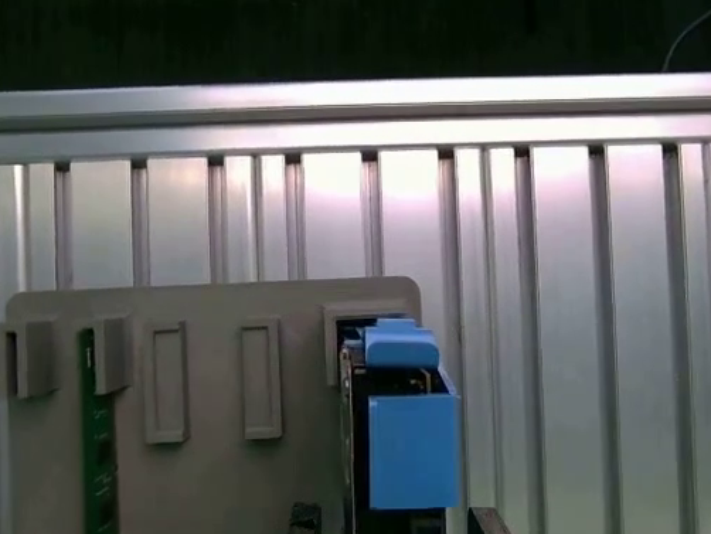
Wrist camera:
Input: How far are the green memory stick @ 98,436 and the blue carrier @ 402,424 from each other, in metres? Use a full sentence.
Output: Between the green memory stick @ 98,436 and the blue carrier @ 402,424, the distance is 0.19 metres.
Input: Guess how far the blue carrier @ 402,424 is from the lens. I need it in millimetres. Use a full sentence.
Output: The estimated depth of the blue carrier @ 402,424 from the camera is 127 millimetres.
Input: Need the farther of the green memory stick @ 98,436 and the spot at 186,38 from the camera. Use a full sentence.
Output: Of the green memory stick @ 98,436 and the spot at 186,38, the one with the larger depth is the spot at 186,38.
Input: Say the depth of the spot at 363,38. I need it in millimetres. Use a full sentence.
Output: The spot at 363,38 sits 1131 millimetres from the camera.
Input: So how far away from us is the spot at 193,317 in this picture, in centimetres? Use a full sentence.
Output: From the lens, the spot at 193,317 is about 27 centimetres away.
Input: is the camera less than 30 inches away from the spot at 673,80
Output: Yes
